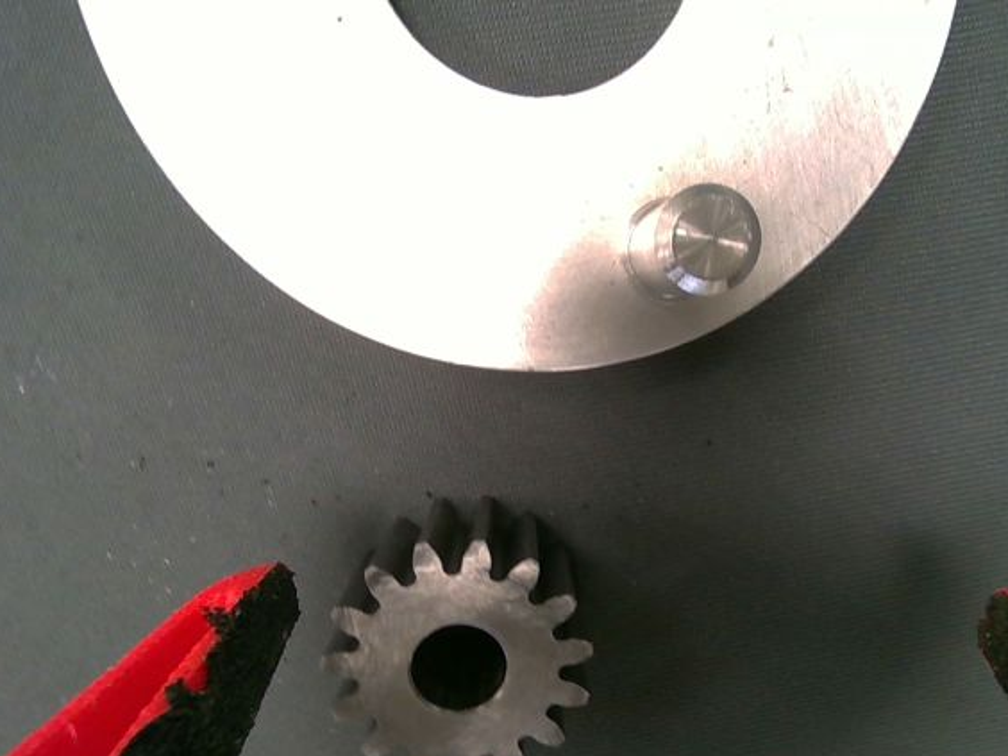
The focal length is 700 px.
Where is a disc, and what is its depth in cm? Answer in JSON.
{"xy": [352, 215], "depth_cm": 11.0}
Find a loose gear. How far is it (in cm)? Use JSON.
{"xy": [460, 667], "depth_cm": 11.6}
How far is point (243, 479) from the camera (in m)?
0.12
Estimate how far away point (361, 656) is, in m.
0.10
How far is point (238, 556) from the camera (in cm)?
12.5
